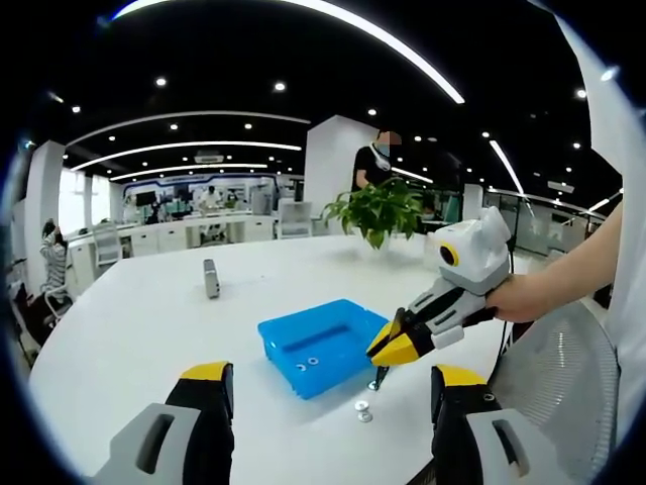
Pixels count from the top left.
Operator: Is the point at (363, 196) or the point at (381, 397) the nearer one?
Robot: point at (381, 397)
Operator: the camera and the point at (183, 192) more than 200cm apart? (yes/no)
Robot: Yes.
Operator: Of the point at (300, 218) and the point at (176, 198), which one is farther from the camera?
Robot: point at (176, 198)
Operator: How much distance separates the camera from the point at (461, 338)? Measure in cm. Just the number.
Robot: 17
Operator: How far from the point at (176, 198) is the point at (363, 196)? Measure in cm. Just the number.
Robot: 526
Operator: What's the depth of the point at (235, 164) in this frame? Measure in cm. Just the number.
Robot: 451
